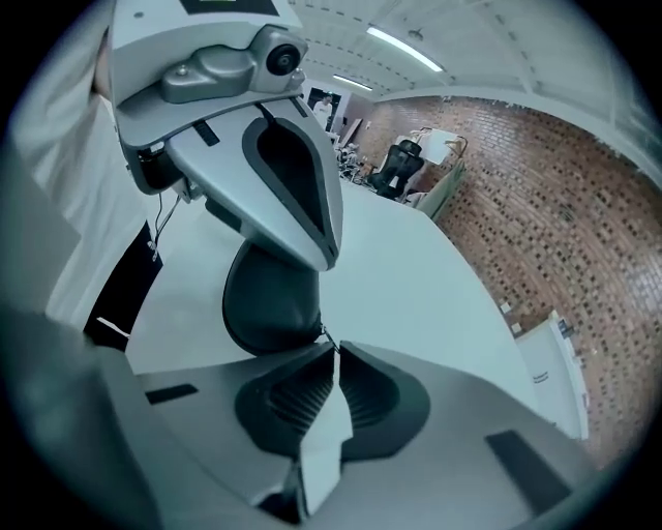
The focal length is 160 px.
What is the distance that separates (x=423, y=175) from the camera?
89.15 inches

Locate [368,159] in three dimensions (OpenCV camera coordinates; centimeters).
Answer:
(112.7, -329.2, 432.0)

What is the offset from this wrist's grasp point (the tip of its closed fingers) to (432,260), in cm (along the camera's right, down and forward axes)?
(23.3, -6.4, 21.3)

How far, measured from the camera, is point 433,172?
2.060 metres

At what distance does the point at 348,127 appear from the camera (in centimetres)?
547.5

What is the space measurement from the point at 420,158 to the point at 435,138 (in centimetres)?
45.1

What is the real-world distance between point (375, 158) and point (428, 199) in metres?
3.166

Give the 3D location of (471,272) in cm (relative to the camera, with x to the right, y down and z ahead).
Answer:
(36.7, 2.0, 33.8)

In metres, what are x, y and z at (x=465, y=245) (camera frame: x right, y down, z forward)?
(1.663, -0.242, 1.611)

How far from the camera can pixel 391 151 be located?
165.5cm

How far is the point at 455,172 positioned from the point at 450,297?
2.005 meters

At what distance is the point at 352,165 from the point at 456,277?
4.459 meters

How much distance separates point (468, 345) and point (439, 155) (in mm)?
2369

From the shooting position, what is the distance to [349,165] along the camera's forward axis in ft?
12.489

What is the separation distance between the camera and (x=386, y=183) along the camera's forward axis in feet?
6.343

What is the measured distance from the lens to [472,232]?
1.534 m

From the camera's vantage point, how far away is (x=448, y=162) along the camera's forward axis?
176.7cm

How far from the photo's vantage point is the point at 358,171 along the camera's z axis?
3.569m
